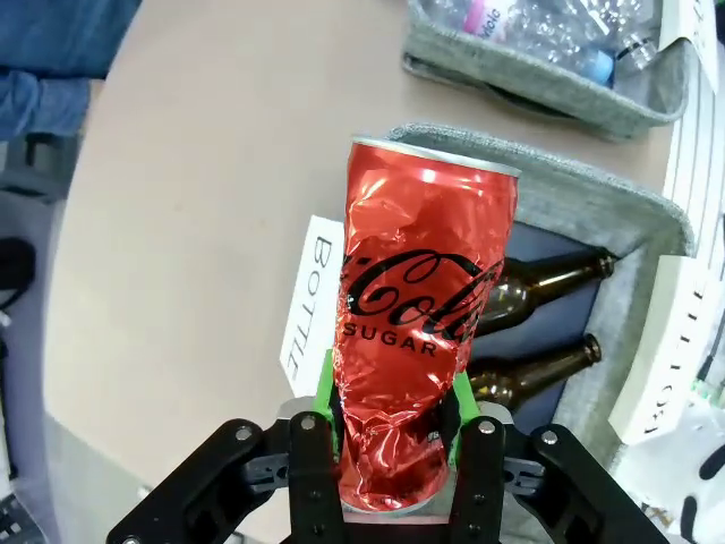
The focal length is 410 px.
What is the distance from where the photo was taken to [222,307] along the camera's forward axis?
1.070ft

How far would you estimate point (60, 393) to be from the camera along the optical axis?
1.121ft

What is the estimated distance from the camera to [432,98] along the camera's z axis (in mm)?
302

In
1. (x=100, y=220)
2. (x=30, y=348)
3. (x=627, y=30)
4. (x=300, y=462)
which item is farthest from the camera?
(x=30, y=348)

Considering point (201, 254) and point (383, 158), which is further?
point (201, 254)

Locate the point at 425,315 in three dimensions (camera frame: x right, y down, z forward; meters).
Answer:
(0.015, 0.006, 0.112)

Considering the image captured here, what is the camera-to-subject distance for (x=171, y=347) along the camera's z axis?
0.329m

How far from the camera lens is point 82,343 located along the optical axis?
33.6 cm

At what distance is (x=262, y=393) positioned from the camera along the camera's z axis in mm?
325

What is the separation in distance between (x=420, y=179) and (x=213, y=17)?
1.154 ft

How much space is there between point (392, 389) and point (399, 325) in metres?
0.021

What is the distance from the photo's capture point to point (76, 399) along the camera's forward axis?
0.339 m

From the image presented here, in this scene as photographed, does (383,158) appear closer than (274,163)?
Yes

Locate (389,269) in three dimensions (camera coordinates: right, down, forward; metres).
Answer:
(0.005, -0.006, 0.108)

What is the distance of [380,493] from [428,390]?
0.042 m

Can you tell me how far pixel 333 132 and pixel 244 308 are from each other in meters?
0.161

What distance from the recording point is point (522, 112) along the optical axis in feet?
0.972

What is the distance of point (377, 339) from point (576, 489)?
0.068 metres

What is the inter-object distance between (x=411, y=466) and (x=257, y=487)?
2.05 inches

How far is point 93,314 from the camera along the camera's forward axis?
0.333 meters

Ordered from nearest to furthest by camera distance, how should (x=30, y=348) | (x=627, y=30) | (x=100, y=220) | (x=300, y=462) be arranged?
1. (x=300, y=462)
2. (x=627, y=30)
3. (x=100, y=220)
4. (x=30, y=348)

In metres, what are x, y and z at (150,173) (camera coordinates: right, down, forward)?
(-0.200, -0.108, 0.324)

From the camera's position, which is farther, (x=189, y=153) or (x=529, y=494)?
(x=189, y=153)
